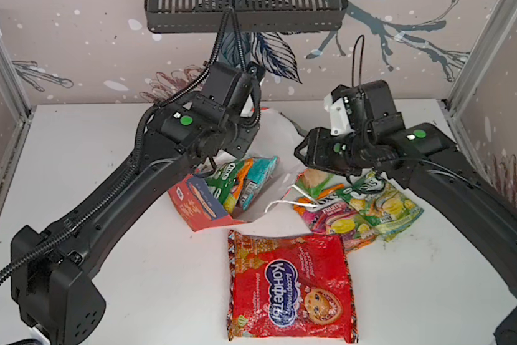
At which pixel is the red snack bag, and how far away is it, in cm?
(294, 285), 85.3 cm
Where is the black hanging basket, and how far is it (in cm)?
(172, 2), 95.4 cm
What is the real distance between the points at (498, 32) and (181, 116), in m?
0.88
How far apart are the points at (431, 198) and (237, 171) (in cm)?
42.3
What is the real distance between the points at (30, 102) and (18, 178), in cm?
26.4
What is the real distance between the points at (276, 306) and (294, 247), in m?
0.13
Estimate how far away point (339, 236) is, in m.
0.93
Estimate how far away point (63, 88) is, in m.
1.23
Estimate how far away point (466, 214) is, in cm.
51.3
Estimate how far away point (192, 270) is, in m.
0.94
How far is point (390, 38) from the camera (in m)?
1.12
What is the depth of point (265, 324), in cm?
82.6
